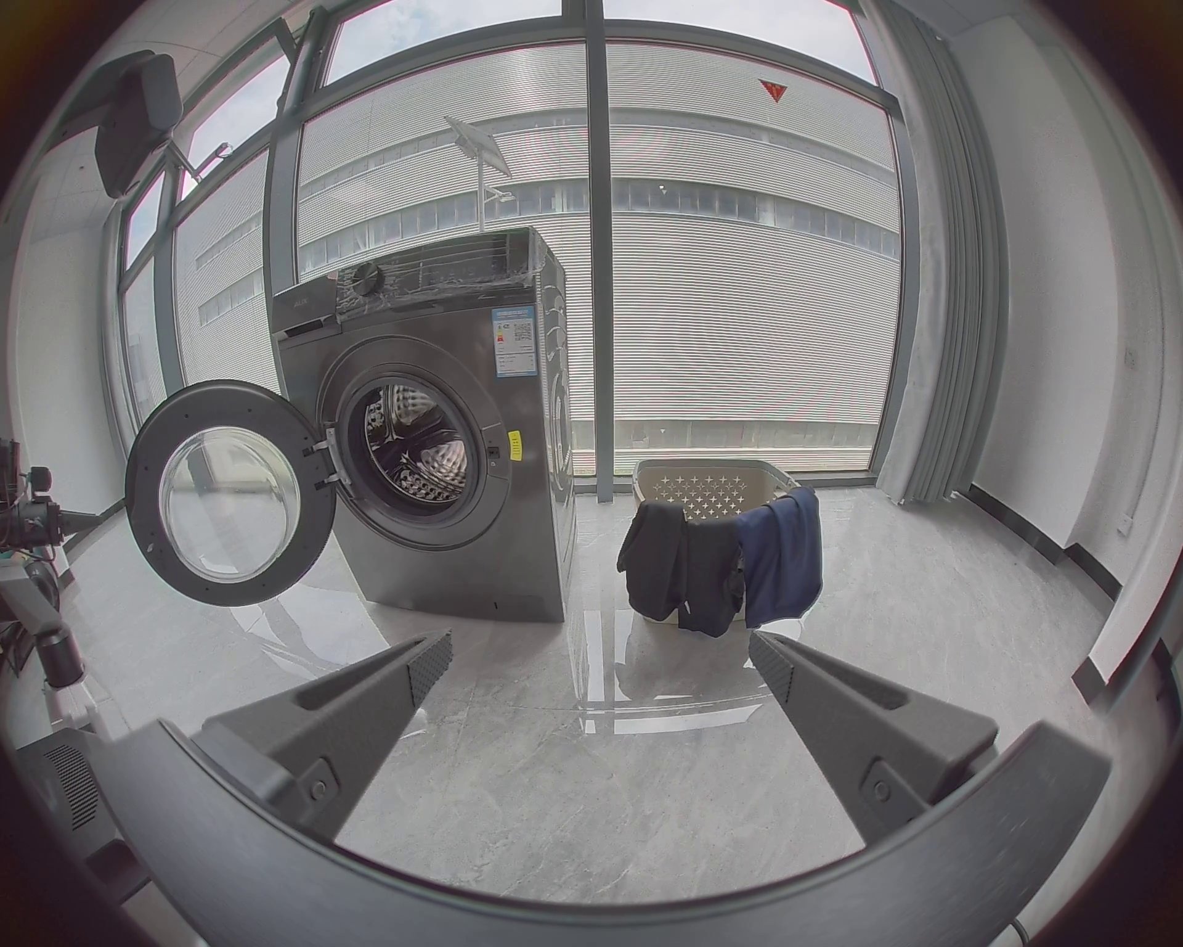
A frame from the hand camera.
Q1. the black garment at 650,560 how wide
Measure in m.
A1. Just about 0.14 m.

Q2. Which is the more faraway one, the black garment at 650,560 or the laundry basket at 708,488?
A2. The laundry basket is more distant.

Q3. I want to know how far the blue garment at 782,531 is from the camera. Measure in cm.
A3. The camera is 56 cm from the blue garment at 782,531.

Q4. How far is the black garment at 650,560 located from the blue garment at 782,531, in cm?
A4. roughly 27 cm

